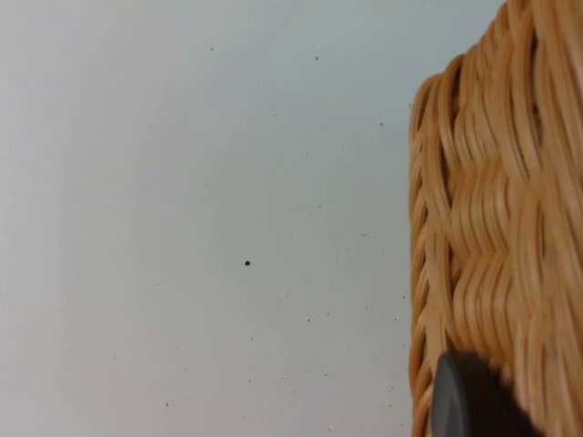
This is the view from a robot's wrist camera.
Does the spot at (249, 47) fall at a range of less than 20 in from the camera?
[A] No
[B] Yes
B

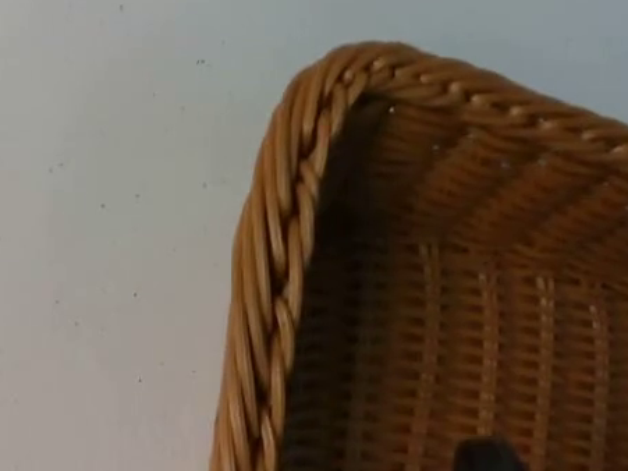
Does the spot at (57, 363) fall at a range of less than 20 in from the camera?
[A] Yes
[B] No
A

